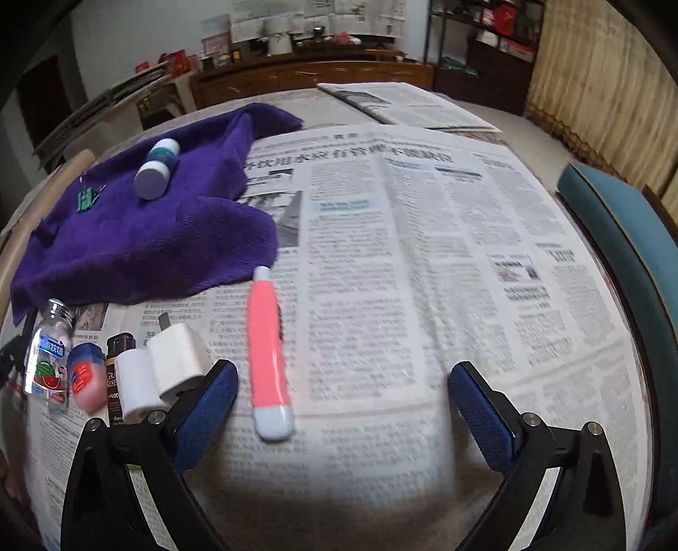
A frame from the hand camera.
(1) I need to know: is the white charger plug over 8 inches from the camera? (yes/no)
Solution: No.
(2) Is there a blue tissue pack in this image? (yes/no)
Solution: No.
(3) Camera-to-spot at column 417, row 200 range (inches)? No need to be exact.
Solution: 7
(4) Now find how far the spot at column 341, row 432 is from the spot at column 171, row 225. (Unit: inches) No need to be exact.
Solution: 5
